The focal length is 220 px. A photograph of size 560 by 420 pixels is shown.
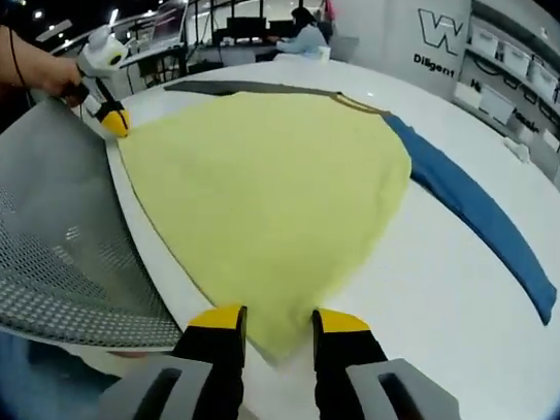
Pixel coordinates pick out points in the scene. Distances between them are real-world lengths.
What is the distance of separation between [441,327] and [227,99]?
45.0 cm

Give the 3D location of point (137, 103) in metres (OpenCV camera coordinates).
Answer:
(-0.362, -0.273, 0.423)

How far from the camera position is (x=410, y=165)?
9.13 inches

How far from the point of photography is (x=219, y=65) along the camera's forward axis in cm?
222.1

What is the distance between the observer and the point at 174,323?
0.118 m

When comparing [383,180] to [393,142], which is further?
[393,142]

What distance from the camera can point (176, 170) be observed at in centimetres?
21.5

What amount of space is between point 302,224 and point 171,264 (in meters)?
0.104

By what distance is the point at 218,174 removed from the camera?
210mm

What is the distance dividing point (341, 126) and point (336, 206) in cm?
17.5

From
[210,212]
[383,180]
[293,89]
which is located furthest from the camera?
[293,89]

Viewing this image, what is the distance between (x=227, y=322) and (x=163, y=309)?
6.9cm

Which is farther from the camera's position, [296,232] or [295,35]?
[295,35]

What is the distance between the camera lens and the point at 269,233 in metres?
0.162

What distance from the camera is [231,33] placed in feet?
6.936

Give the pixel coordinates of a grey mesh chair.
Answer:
(26, 249)

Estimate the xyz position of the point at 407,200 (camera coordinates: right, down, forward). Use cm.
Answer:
(13.1, -0.9, 19.6)

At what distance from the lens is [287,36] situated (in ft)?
6.082
